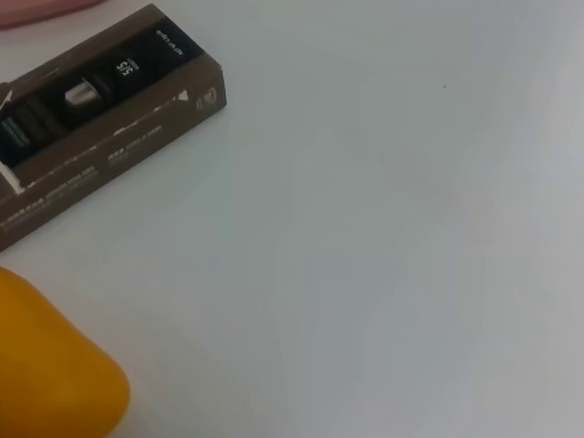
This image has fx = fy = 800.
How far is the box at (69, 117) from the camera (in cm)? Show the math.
Real span ≈ 7.2 cm
Edge pixels: (37, 68), (110, 181)
Apparent span = √((110 − 37)² + (181 − 68)²) = 135 px
Depth = focal length × real span / apparent span = 800 × 7.2 / 135 = 42.7 cm
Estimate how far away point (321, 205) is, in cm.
41.6
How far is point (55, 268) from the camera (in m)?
0.398
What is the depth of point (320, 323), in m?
0.378
